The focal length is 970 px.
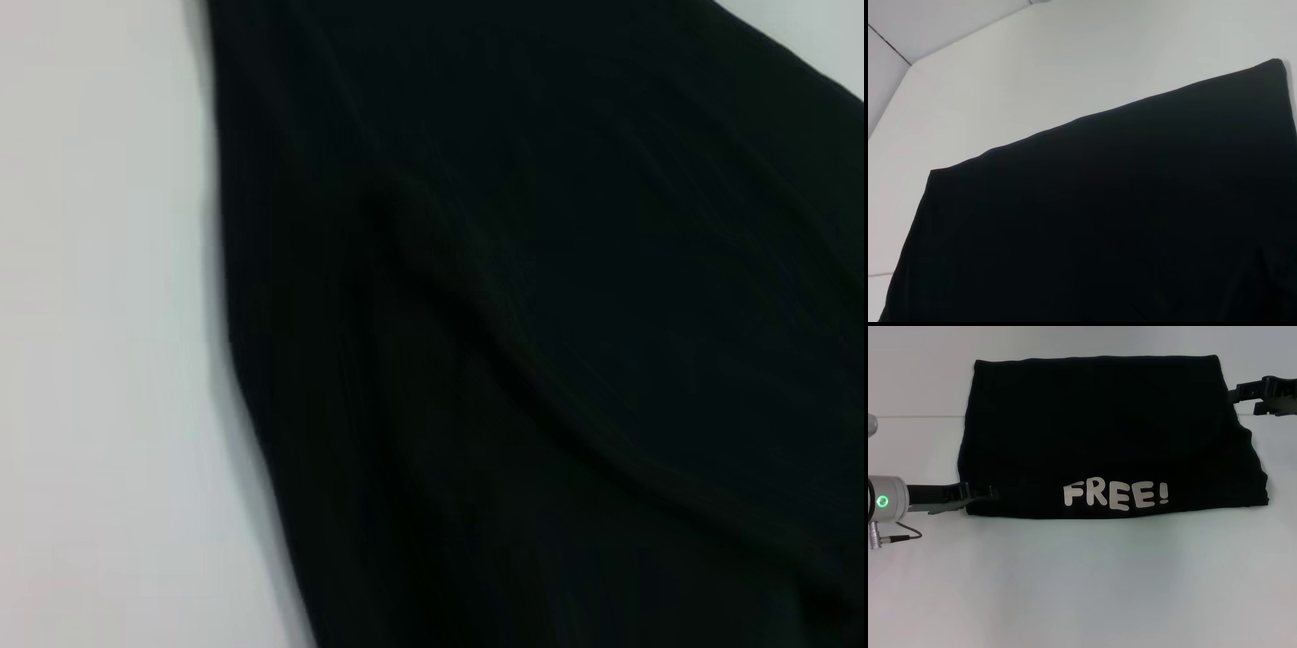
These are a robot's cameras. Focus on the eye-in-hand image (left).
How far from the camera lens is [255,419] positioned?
0.710ft

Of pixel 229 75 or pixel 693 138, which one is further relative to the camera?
pixel 693 138

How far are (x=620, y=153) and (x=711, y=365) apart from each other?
0.320ft

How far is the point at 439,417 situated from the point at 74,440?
8.7 centimetres

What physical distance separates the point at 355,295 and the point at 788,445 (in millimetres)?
181

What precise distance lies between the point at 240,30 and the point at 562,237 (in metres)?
0.126

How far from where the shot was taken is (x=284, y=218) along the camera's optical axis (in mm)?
251

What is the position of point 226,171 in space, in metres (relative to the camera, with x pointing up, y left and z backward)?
(0.039, 0.053, -0.253)

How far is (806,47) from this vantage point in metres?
0.632

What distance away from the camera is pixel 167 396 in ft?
0.683

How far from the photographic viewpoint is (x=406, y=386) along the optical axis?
0.237 m

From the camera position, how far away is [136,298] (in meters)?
0.216

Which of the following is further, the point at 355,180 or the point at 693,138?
the point at 693,138

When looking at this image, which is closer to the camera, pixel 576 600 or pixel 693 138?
pixel 576 600

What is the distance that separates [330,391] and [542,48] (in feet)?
0.734

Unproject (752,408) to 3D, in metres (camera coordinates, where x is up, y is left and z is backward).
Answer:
(-0.030, -0.112, -0.344)

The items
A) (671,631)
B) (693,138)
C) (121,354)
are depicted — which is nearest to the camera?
(121,354)

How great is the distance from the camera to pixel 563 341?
298 millimetres

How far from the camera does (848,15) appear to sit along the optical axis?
738 mm

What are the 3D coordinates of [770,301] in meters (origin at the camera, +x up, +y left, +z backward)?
(0.009, -0.137, -0.398)

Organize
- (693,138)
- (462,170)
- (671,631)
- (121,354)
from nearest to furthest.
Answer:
1. (121,354)
2. (671,631)
3. (462,170)
4. (693,138)

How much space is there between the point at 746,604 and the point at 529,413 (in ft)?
0.272

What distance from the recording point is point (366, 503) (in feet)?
0.717
